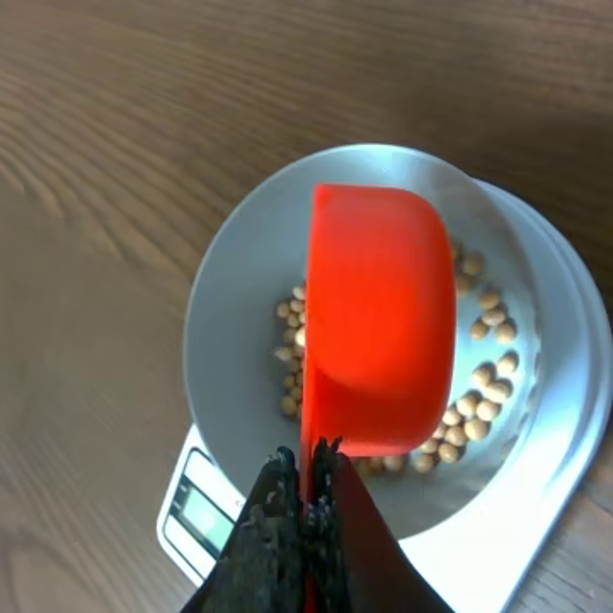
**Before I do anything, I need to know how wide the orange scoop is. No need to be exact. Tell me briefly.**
Maybe 3 cm.

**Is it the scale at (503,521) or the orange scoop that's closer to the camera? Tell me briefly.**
The nearer one is the orange scoop.

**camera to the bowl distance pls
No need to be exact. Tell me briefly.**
That's 21 cm.

